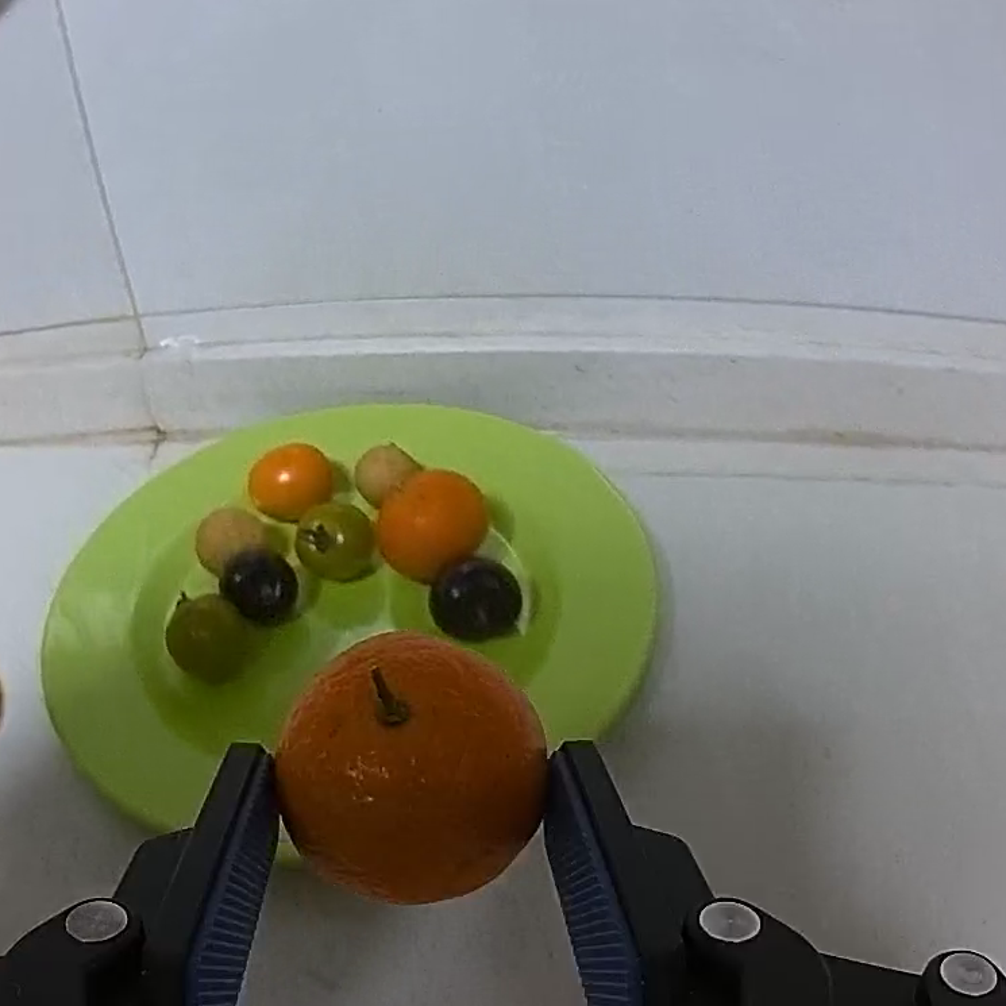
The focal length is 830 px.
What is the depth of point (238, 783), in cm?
10.3
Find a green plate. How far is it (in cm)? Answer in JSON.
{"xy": [139, 723], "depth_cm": 25.9}
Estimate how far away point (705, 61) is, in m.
0.269
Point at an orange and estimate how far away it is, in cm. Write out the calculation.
Location: (409, 747)
Opposite edges: (289, 716), (534, 827)
Span in pixels = sqrt((534 - 289)^2 + (827 - 716)^2) = 269 px
Physical span: about 3.7 cm
Distance = focal length * physical span / span in pixels = 830 * 3.7 / 269 = 11.4 cm
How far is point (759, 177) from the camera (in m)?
0.296
